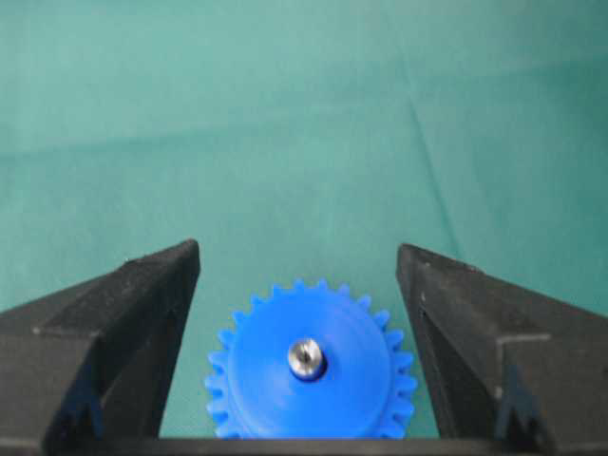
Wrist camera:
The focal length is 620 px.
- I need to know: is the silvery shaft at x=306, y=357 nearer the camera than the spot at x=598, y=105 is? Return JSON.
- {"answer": true}
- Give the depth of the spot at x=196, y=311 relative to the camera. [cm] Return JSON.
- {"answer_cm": 28.0}
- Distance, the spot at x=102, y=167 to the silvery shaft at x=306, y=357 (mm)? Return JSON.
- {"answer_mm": 167}
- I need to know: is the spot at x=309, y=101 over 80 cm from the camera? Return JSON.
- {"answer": false}
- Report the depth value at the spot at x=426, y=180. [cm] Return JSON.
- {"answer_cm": 30.9}
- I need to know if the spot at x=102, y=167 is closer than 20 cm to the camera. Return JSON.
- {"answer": false}
